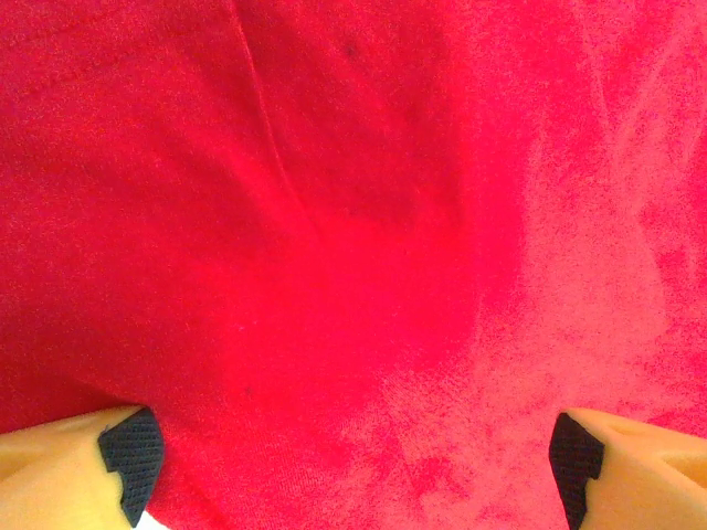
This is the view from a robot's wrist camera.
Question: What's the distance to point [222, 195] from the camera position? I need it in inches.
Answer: 3.6 inches

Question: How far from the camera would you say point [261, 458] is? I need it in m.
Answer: 0.104 meters

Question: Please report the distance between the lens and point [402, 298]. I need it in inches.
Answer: 4.6 inches

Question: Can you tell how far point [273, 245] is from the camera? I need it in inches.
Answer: 3.9 inches

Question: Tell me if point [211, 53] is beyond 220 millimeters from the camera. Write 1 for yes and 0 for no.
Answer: 0

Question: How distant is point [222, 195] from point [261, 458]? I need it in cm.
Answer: 6.2 centimeters

